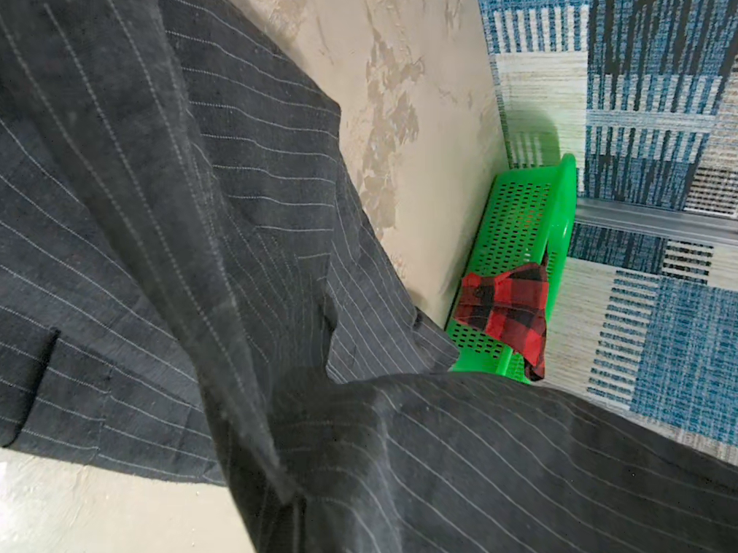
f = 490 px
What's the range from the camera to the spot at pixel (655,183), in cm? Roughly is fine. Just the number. 83
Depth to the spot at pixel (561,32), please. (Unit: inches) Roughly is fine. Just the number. 24
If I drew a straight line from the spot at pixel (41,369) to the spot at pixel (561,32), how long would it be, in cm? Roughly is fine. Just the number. 64
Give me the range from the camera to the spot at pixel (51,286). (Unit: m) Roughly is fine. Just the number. 0.17
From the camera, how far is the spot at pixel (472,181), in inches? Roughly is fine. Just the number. 27
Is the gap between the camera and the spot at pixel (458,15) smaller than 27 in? yes
